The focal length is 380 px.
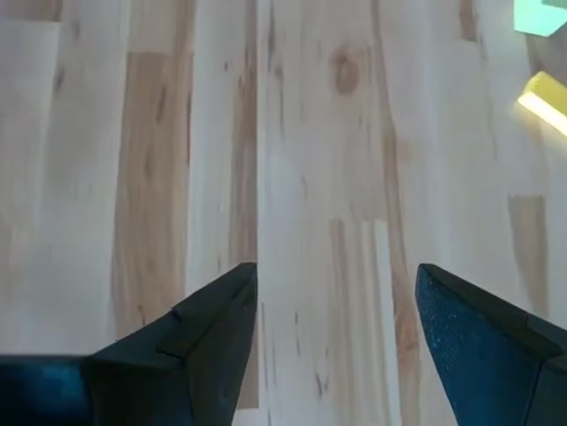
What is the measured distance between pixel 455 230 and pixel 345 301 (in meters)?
0.10

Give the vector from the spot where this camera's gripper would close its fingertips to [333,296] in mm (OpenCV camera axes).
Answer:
(16, 34, 140)

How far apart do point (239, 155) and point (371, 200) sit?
96 millimetres

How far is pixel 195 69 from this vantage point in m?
0.27

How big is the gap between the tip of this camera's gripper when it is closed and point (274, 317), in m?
0.14

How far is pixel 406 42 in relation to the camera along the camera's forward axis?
295mm

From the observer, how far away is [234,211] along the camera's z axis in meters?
0.25

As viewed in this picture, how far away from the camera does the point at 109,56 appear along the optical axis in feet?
0.88

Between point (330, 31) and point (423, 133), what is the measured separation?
105mm

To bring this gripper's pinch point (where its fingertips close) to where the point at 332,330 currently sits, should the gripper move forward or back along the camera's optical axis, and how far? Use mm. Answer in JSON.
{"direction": "forward", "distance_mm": 137}

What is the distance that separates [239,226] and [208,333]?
0.18m

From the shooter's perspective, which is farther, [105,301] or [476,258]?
[476,258]

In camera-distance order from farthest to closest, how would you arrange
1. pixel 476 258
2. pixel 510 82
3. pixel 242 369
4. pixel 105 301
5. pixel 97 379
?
pixel 510 82, pixel 476 258, pixel 105 301, pixel 242 369, pixel 97 379

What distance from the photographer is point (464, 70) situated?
0.966 feet

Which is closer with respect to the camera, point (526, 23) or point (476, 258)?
point (476, 258)

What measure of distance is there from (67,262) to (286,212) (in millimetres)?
137

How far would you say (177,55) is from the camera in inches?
10.78

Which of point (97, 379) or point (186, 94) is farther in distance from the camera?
point (186, 94)

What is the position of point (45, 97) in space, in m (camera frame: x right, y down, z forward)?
(-0.154, -0.075, 0.258)

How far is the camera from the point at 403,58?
0.955ft

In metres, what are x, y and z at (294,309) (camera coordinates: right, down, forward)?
(0.008, 0.062, 0.245)

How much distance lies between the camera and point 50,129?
25.4 cm

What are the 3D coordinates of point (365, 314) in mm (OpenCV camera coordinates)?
(54, 67, 248)

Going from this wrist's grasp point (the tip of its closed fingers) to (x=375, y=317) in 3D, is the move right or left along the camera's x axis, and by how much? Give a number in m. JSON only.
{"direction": "right", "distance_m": 0.043}

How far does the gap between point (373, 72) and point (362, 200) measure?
10.1 cm

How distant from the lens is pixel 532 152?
0.933ft

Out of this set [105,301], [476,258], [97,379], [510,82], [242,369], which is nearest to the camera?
[97,379]
